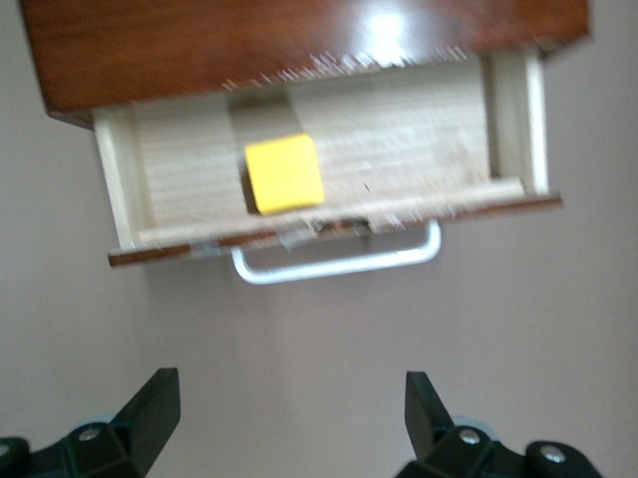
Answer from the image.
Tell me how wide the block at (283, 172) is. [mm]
52 mm.
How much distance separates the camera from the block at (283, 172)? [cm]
28.6 cm.
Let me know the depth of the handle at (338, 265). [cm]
34.9 cm.
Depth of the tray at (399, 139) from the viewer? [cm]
33.5 cm.
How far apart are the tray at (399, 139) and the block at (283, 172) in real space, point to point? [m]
0.114 m.
